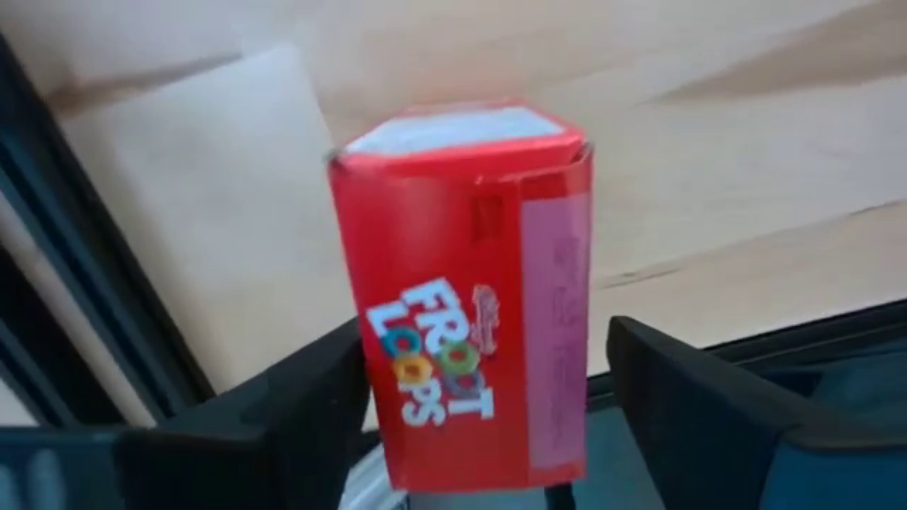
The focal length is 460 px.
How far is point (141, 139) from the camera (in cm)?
19.1
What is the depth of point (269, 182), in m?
0.198
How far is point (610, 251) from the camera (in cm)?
21.0
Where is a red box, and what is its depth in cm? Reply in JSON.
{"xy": [461, 183], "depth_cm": 7.2}
